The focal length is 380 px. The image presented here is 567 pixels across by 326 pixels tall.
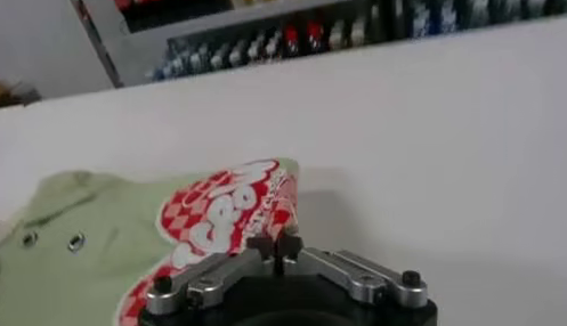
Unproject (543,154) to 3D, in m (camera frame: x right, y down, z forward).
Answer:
(0.189, -0.006, 0.284)

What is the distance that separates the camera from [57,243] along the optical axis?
337 millimetres

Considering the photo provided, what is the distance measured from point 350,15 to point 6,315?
1.327m

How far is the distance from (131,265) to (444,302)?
0.221 meters

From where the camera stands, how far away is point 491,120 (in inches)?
12.96

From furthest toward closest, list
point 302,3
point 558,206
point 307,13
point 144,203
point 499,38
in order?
point 307,13 → point 302,3 → point 499,38 → point 144,203 → point 558,206

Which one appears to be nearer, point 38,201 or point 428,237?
point 428,237

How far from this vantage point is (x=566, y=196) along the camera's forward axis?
250 mm

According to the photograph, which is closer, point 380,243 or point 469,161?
point 380,243

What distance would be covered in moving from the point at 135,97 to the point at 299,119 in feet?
1.035

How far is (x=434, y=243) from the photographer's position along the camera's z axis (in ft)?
0.806

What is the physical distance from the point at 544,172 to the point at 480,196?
48 mm

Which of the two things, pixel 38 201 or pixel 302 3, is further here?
pixel 302 3

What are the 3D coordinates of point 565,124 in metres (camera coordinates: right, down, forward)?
(0.219, -0.030, 0.303)

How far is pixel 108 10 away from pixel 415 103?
205.8 centimetres

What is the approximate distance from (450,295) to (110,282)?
0.235 meters

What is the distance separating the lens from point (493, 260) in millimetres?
227

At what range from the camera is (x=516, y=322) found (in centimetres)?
19.7

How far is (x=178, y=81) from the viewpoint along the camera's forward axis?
23.47 inches

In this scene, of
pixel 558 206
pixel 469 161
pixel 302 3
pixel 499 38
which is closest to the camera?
pixel 558 206

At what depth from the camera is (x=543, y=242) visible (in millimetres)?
228

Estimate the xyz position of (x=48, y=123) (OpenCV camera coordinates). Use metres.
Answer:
(-0.387, -0.065, 0.601)

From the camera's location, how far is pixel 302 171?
33.6 cm
